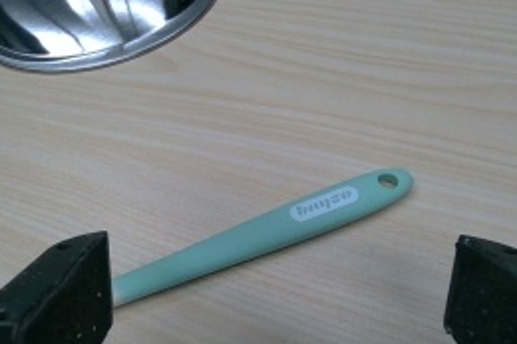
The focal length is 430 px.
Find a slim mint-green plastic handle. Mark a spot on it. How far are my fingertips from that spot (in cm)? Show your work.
Where the fingertips would meet: pixel (269, 255), depth ≈ 11.2 cm
Slim mint-green plastic handle: pixel (354, 197), depth ≈ 14.7 cm
Forward = object depth - fingertip depth = 14.7 - 11.2 = 3.5 cm
Right of the fingertips ≈ 3.2 cm
Down from the fingertips ≈ -1.7 cm
Distance = √(forward² + right² + down²) = √(3.5² + 3.2² + (-1.7)²) = 5.0 cm
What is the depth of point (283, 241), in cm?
14.6
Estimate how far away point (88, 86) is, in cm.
20.8
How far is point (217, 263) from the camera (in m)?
0.15
